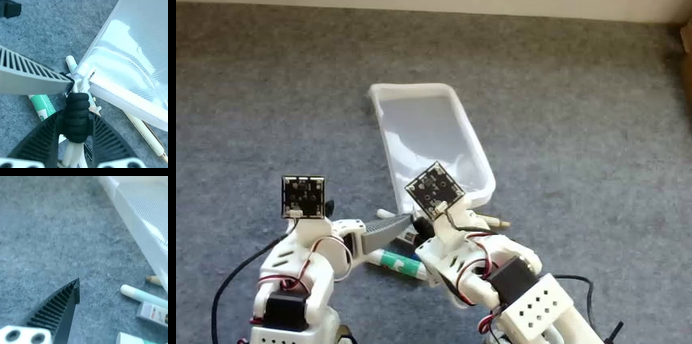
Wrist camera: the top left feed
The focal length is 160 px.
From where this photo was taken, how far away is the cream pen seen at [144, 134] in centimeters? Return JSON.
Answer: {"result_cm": 17.8}
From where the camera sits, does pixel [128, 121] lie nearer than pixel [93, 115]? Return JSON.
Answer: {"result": false}
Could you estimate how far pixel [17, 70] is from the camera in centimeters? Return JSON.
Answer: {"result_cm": 8.5}
